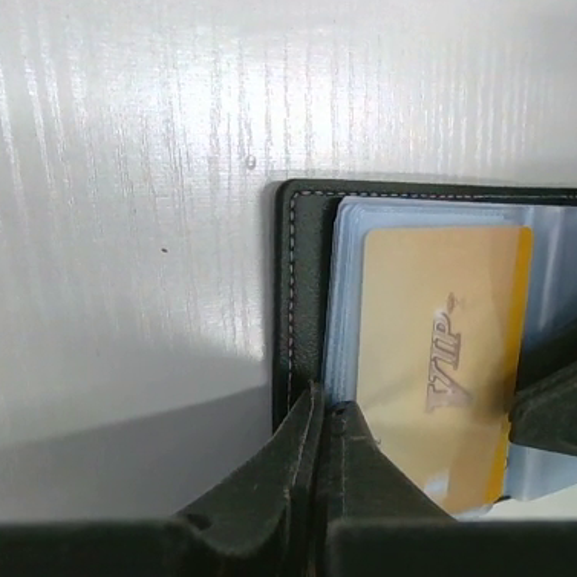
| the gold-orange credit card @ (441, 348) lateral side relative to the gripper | right |
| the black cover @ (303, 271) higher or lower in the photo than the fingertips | higher |
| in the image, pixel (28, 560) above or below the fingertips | below |
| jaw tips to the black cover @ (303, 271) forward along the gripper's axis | 2 centimetres |
